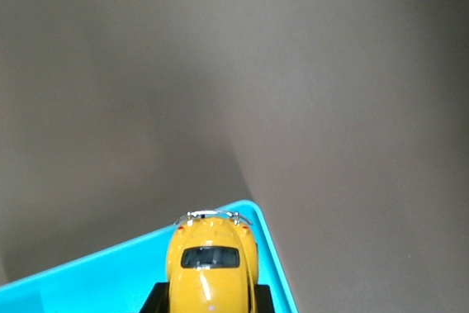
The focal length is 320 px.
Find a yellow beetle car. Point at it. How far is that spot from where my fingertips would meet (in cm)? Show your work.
Where the fingertips would meet: pixel (213, 302), depth ≈ 16.4 cm
Yellow beetle car: pixel (213, 254), depth ≈ 13.6 cm
Ahead = object depth - fingertip depth = 13.6 - 16.4 = -2.8 cm
Right of the fingertips ≈ 0.2 cm
Down from the fingertips ≈ -3.1 cm
Distance = √(ahead² + right² + down²) = √((-2.8)² + 0.2² + (-3.1)²) = 4.2 cm
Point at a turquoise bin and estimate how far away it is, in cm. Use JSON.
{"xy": [106, 284], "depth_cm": 38.9}
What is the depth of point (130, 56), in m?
0.396
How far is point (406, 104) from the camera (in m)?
0.344
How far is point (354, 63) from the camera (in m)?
0.354
